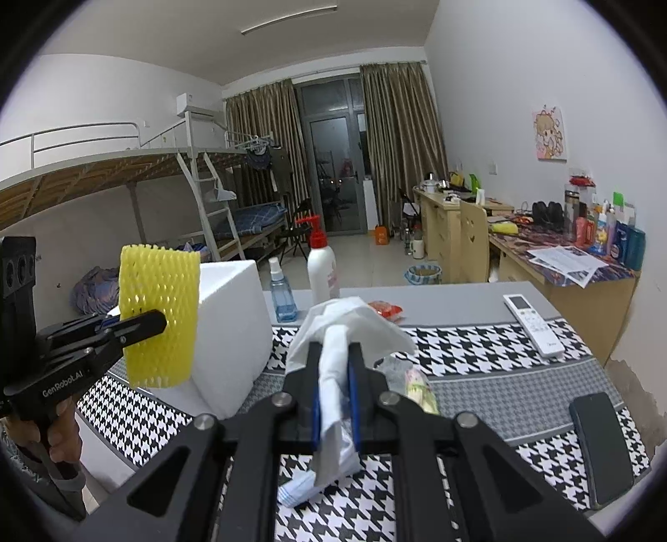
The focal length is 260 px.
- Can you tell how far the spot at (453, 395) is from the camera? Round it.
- Roughly 0.28 meters.
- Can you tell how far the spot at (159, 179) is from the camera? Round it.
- Roughly 2.34 meters.
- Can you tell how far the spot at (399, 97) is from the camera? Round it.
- Roughly 2.92 meters.
